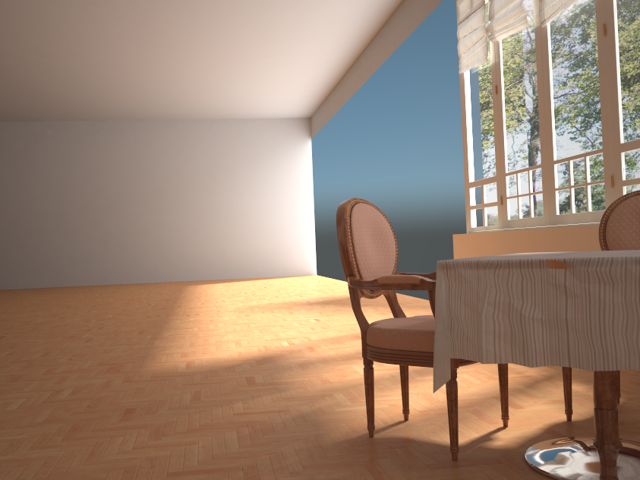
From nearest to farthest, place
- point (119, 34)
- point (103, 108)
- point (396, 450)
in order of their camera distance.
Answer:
1. point (396, 450)
2. point (119, 34)
3. point (103, 108)

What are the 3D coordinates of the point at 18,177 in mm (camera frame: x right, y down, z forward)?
(-7210, -1498, 15875)

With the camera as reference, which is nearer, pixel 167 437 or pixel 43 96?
pixel 167 437

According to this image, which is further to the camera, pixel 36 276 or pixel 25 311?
pixel 36 276

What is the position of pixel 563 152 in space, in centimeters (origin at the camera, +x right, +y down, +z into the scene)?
(181, -65, 505)

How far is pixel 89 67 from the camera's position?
11596mm

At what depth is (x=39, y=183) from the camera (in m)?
15.9

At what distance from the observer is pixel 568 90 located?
4951 millimetres

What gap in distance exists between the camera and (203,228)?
16.6 meters

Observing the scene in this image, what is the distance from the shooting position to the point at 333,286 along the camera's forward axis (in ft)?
39.5

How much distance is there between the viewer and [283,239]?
16913mm

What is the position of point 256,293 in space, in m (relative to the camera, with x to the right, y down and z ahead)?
(-1.05, 0.88, 11.02)

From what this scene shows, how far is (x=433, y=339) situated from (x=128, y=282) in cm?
1485

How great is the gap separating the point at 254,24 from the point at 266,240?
7.77 m

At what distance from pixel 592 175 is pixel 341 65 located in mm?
8159

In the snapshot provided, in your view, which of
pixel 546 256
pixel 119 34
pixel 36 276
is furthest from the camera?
pixel 36 276

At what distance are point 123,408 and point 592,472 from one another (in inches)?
82.4

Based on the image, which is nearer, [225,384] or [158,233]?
[225,384]

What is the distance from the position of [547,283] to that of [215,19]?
27.7 feet

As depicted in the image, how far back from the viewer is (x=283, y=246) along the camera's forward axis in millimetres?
16912

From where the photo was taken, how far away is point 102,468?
7.59ft

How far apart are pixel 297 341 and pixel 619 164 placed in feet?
8.58

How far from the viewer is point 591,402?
3015mm
